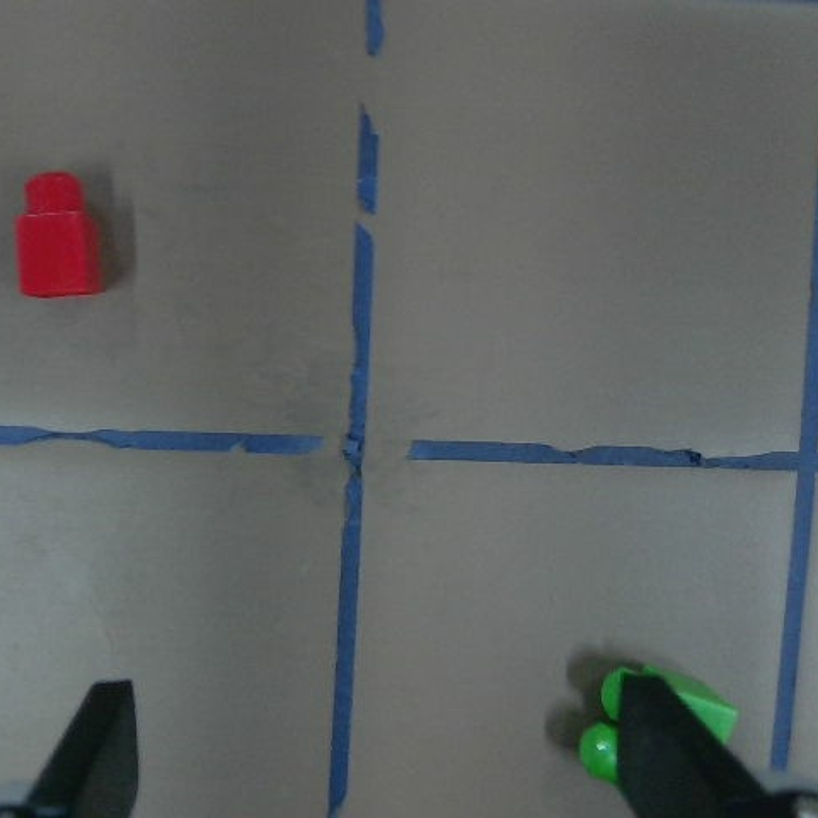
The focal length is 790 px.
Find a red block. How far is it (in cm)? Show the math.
Position in the image: (55, 230)
Opposite edges: (51, 172), (61, 294)
Span in pixels = sqrt((61 - 51)^2 + (294 - 172)^2) = 122 px
Real span ≈ 5.9 cm
Depth = focal length * real span / span in pixels = 790 * 5.9 / 122 = 38.2 cm
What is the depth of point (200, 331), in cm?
40.5
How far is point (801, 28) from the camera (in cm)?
39.7
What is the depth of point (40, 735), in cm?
42.4
